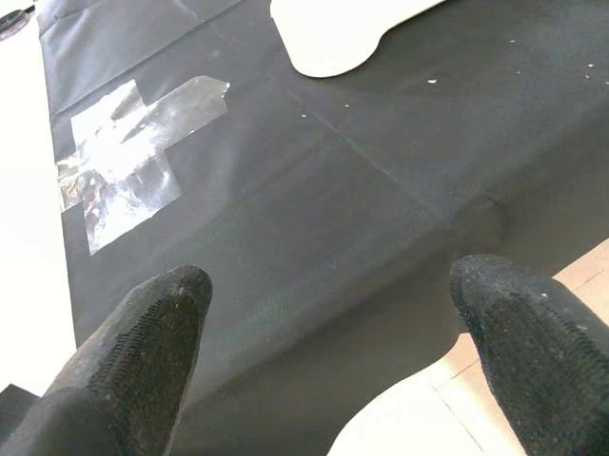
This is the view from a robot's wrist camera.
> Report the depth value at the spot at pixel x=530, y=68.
22.1 cm
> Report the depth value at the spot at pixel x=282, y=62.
29.3 cm
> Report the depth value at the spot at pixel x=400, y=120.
23.2 cm
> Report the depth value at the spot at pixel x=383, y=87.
24.8 cm
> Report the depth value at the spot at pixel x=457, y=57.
24.2 cm
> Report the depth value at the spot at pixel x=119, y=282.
23.7 cm
